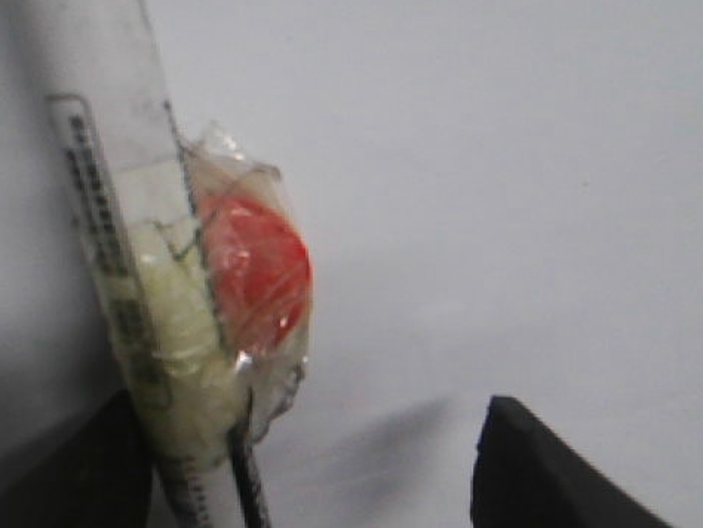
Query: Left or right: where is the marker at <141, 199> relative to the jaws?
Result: left
